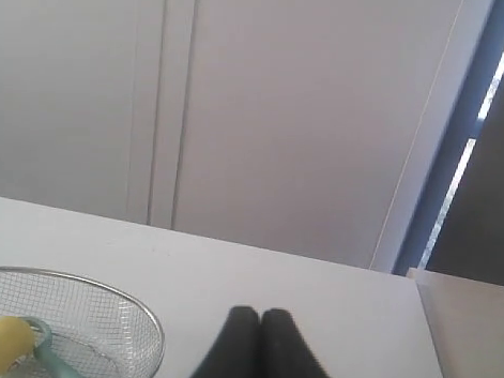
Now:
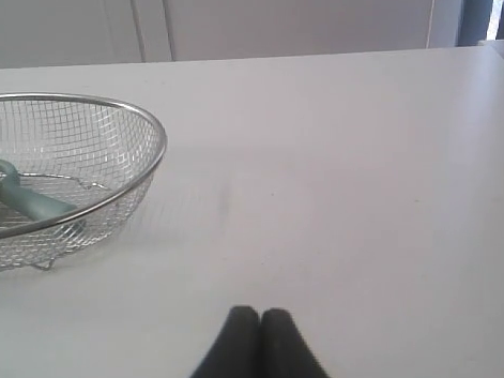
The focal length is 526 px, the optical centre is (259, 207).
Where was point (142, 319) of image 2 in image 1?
out of view
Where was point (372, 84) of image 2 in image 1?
[321, 297]
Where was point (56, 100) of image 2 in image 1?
[92, 285]
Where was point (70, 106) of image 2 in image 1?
[102, 292]
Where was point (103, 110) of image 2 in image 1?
[124, 302]
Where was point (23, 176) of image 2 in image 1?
[54, 335]
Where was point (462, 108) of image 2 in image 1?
[377, 341]
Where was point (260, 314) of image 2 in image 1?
on the gripper
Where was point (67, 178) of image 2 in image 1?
[86, 345]
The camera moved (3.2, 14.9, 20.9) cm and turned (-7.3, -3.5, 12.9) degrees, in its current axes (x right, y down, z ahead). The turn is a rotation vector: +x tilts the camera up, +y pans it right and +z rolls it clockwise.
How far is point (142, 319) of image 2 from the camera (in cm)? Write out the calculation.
Same point in image 1: out of view, so can't triangulate
Depth by eye ≈ 34.0 cm
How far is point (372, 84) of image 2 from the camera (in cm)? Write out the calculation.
Same point in image 1: (321, 297)
Lens distortion: small
With the camera's turn undone = (321, 297) rotated by (7.3, 3.5, -12.9) degrees = (364, 211)
Shift in y = 211 − 84 = 127 px
Pixels from centre = 211 − 207 = 4 px
Depth = (focal length × move down − pixels from centre × move ahead) / shift = (526 × 14.9 − 4 × 20.9) / 127 = (7837.4 − 83.6) / 127 = 7753.8 / 127 = 61.1 cm
